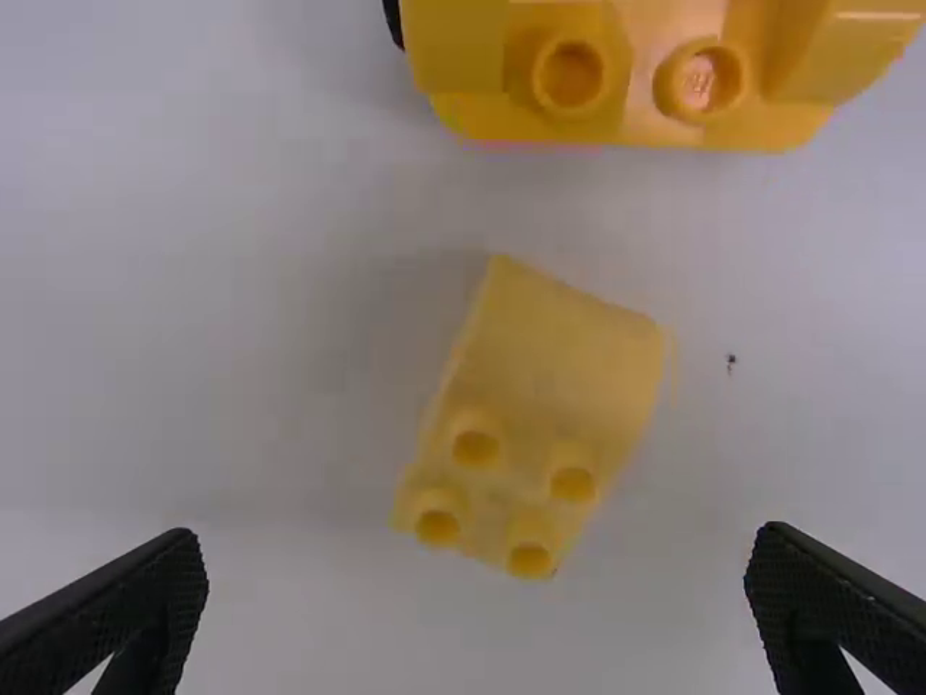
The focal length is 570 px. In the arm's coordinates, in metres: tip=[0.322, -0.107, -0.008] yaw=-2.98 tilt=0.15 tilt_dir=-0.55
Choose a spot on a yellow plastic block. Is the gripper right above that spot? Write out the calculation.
Yellow plastic block: at (538, 416)
Where the gripper would land: (479, 548)
Offset right in the picture ≈ 0.009 m
Offset up in the picture ≈ 0.025 m
Picture right, in the arm's axes = (cos(yaw), sin(yaw)) = (cos(-2.98), sin(-2.98)) = (-0.987, -0.161)
Picture up, in the arm's axes = (-sin(yaw), cos(yaw)) = (0.161, -0.987)
Move = offset right × picture right + offset up × picture up = 0.009 × (-0.987, -0.161) + 0.025 × (0.161, -0.987) = (-0.005, -0.026) m
New position = tip + move = (0.322, -0.107) + (-0.005, -0.026) = (0.317, -0.133) m
Distance to move = √((-0.005)² + (-0.026)²) = 0.026 m
Lined up (within 0.02 m)? 0.026 ≥ 0.02, so no
